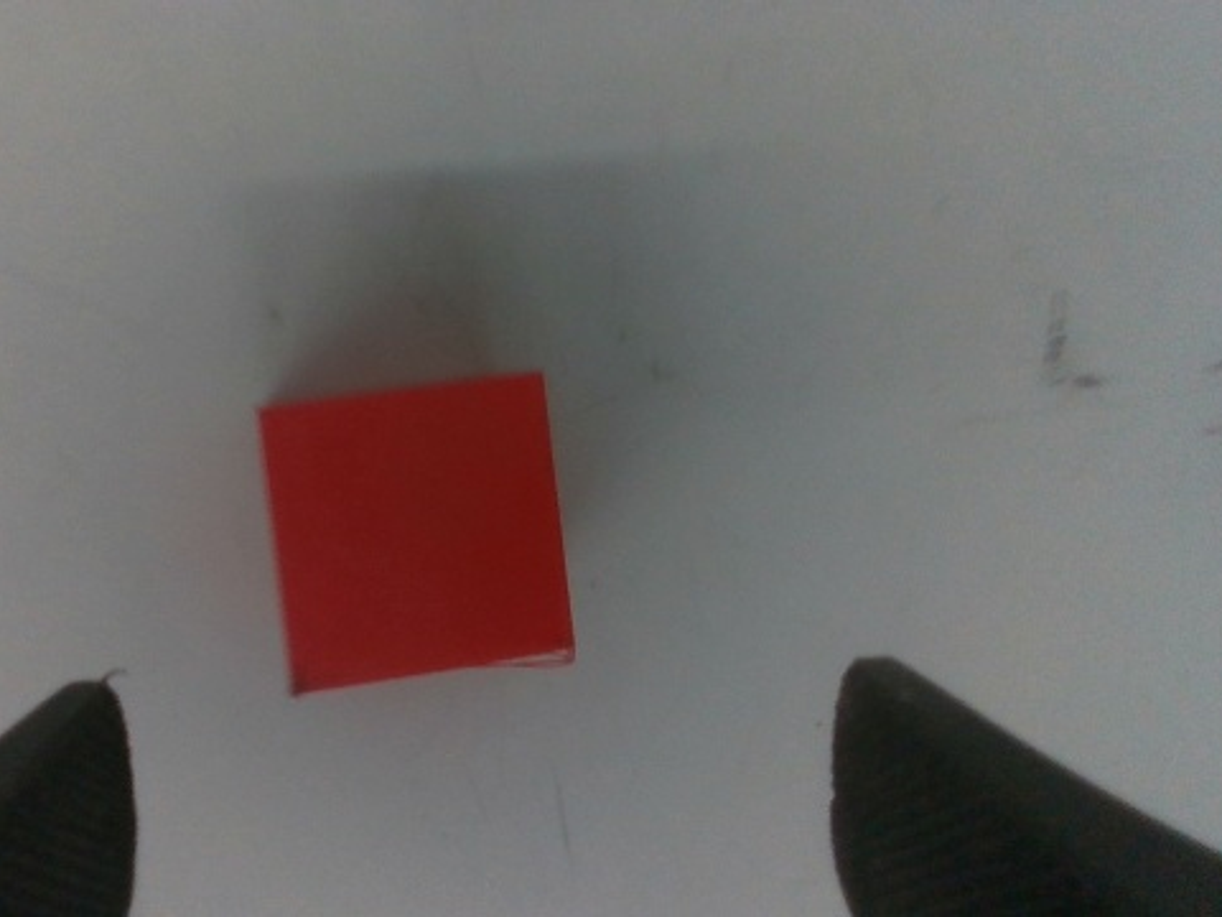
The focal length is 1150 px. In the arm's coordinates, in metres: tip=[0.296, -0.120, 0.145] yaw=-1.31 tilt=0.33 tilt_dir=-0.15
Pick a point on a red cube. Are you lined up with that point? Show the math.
Red cube: at (416, 533)
Spot straight below the gripper: (419, 598)
Offset right in the image ≈ 0.000 m
Offset up in the image ≈ 0.011 m
Image right, in the arm's axes = (cos(yaw), sin(yaw)) = (cos(-1.31), sin(-1.31)) = (0.258, -0.966)
Image up, in the arm's axes = (-sin(yaw), cos(yaw)) = (0.966, 0.258)
Move = offset right × image right + offset up × image up = 0.000 × (0.258, -0.966) + 0.011 × (0.966, 0.258) = (0.011, 0.003) m
New position = tip + move = (0.296, -0.120) + (0.011, 0.003) = (0.307, -0.117) m
Distance to move = √(0.011² + 0.003²) = 0.011 m
Lined up (within 0.02 m)? 0.011 < 0.02, so yes
